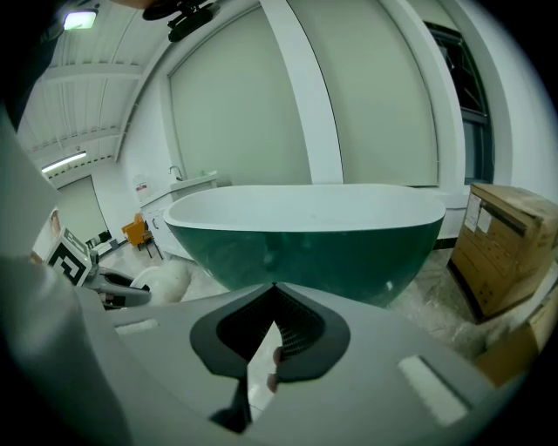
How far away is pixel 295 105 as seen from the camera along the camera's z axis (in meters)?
0.772

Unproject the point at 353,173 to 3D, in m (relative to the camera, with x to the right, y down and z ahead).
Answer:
(0.534, -0.336, 0.833)

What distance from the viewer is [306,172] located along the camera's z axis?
955 mm

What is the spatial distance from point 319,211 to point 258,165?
0.646m

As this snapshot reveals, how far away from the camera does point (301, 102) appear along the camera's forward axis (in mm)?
645

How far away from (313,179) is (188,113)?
1.574 meters

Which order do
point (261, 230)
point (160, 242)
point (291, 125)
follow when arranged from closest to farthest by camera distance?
point (261, 230) < point (291, 125) < point (160, 242)

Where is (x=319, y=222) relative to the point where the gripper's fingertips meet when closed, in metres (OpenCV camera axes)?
(0.276, -0.044, 0.727)

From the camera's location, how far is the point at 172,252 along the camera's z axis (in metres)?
1.157

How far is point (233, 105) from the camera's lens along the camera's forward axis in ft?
2.968

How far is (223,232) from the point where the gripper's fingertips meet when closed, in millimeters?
263

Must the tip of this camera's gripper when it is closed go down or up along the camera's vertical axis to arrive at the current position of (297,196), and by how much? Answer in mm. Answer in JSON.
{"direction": "up", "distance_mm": 214}

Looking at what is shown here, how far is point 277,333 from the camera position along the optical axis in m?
0.518

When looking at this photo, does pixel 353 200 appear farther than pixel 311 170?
No

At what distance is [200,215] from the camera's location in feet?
2.387

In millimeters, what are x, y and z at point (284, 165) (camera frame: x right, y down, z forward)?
(52, -442, 993)

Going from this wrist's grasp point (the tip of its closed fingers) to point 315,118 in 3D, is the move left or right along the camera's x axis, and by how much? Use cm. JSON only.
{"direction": "right", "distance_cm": 23.1}

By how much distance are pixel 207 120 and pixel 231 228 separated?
4.560 ft

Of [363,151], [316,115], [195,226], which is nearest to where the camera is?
[195,226]

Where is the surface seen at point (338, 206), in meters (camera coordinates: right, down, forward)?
(0.369, -0.092, 0.760)

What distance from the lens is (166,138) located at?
116.5cm

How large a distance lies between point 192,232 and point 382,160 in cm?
112.8

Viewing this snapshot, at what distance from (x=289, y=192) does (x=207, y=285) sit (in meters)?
0.929

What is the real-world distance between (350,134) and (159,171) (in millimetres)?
2296

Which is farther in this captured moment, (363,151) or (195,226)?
(363,151)

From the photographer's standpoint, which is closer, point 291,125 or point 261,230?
point 261,230

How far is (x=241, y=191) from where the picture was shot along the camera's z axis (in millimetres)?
940
